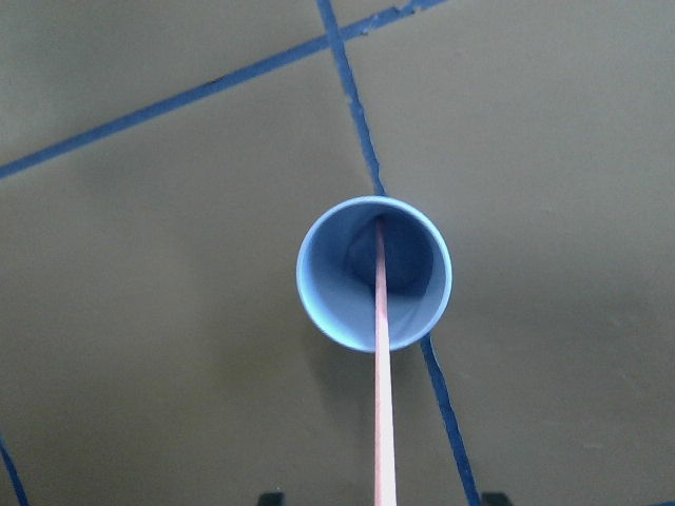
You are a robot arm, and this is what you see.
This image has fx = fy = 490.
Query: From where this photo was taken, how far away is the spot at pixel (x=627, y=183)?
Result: Approx. 33.2 cm.
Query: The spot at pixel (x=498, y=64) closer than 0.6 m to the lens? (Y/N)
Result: Y.
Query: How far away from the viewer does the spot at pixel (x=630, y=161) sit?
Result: Approx. 33.0 cm.
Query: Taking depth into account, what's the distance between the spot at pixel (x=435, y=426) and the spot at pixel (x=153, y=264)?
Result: Approx. 25.8 cm.
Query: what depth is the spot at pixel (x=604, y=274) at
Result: Approx. 34.1 cm.
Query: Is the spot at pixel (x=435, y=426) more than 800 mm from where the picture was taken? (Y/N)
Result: N.
